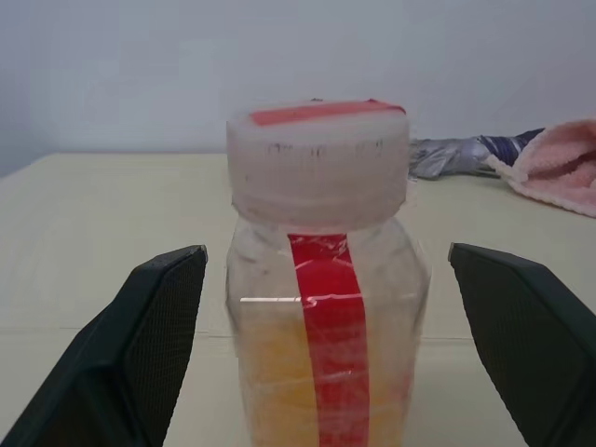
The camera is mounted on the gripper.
> depth check: the spot at (535, 302) vs the spot at (2, 251), which is farther
spot at (2, 251)
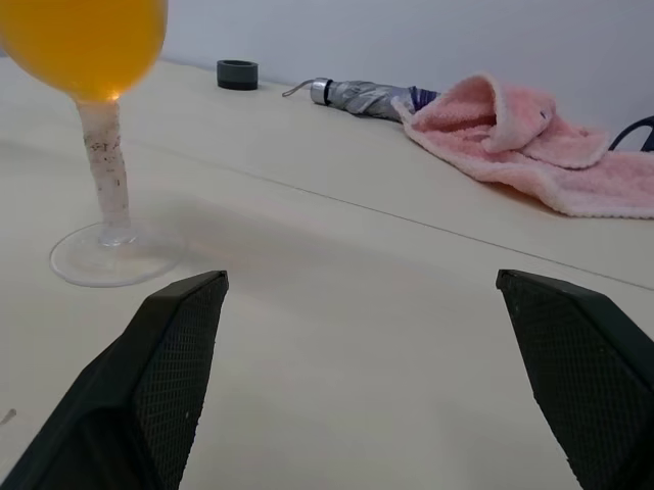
> depth check: the spot at (541, 388) vs the spot at (456, 466), which is farther
spot at (456, 466)
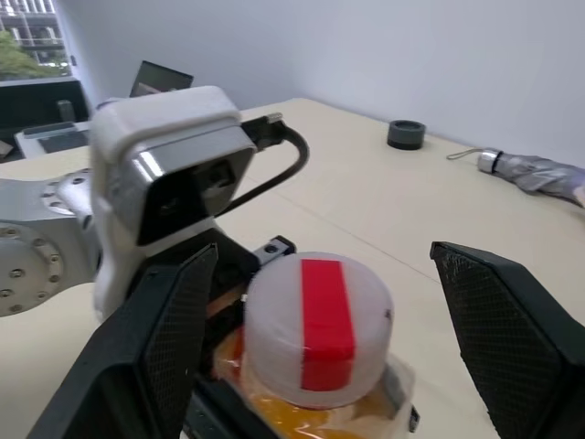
> depth check: the spot at (16, 274) vs the spot at (354, 368), which is farther
spot at (16, 274)
